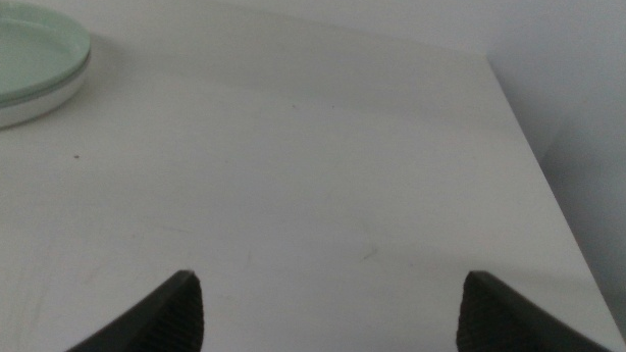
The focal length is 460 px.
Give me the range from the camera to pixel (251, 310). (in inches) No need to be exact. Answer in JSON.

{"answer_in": 10}

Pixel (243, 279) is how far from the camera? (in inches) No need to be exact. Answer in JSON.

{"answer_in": 11}

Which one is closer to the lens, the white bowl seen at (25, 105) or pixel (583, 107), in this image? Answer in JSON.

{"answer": "white bowl seen at (25, 105)"}

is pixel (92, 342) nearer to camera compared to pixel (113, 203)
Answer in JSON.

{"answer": true}

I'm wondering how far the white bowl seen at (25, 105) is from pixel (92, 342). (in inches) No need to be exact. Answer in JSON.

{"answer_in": 13}

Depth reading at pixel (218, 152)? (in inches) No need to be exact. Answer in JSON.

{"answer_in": 14}

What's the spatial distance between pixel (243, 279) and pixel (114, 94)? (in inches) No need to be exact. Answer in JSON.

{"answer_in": 9}

